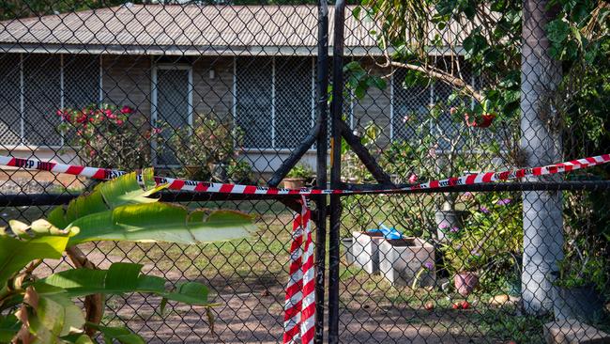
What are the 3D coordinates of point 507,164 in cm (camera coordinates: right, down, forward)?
(161, -6, 575)

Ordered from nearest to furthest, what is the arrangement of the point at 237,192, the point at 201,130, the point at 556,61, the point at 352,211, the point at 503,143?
the point at 237,192, the point at 556,61, the point at 503,143, the point at 352,211, the point at 201,130

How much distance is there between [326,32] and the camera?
3268mm

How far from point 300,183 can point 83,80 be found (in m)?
4.62

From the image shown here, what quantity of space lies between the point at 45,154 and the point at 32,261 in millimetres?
13099

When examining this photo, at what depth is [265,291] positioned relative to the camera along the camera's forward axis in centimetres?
625

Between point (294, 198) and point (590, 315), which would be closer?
point (294, 198)

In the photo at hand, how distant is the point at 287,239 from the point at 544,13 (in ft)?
15.1

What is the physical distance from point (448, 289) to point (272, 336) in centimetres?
189

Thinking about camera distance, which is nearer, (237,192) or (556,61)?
(237,192)

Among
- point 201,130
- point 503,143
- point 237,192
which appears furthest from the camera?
point 201,130

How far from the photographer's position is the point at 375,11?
5.39 m

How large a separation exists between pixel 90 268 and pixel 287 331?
47.8 inches

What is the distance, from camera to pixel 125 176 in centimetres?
222

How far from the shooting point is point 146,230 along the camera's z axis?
2.06 m

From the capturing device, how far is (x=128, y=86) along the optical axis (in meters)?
14.4

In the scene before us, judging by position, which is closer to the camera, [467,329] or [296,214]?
[296,214]

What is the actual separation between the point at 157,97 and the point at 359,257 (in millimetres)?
8562

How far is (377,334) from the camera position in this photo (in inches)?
206

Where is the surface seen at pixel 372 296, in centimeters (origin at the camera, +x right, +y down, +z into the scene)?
(58, 108, 629)

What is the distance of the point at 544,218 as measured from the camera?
16.5 feet

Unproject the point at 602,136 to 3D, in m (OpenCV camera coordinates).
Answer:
(2.32, -0.27, 5.62)

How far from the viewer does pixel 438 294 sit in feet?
20.2
